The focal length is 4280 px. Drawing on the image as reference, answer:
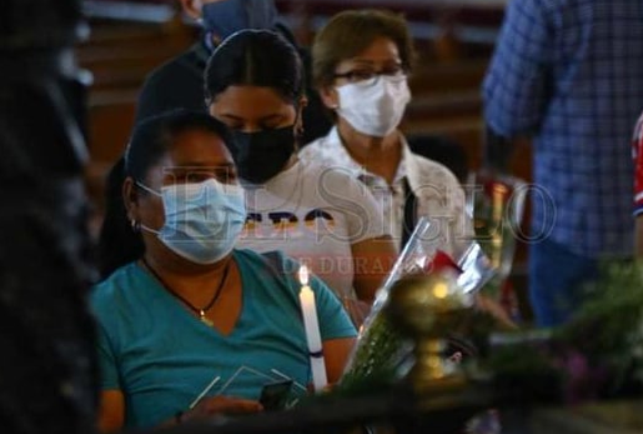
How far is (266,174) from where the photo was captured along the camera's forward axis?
9853 millimetres

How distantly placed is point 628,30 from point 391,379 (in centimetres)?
583

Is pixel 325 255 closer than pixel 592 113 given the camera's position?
Yes

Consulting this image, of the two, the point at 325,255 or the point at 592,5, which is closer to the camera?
the point at 325,255

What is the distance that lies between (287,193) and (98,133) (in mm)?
10562

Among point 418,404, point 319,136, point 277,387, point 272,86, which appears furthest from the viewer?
point 319,136

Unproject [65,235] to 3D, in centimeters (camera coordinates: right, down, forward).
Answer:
(-36, 3, 607)

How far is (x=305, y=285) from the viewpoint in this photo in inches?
327

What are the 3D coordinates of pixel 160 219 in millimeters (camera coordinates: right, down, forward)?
(-306, 5, 8128)

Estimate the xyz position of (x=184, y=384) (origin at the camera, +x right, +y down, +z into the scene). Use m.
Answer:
(-0.25, 0.31, 7.87)

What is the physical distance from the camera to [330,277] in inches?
389

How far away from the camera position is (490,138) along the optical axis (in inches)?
509

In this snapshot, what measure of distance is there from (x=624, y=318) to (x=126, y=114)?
46.6 ft

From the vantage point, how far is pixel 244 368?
7.97 meters

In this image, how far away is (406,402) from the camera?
6.16m

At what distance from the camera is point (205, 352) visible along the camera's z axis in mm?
7963

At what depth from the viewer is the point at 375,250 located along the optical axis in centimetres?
1001

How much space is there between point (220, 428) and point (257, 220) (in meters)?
3.93

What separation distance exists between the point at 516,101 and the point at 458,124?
645cm

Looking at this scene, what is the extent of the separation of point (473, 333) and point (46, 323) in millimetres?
904

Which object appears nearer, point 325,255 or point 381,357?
point 381,357

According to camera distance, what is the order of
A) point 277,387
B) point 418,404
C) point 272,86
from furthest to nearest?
point 272,86 > point 277,387 > point 418,404

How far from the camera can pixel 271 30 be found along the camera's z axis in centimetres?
1077
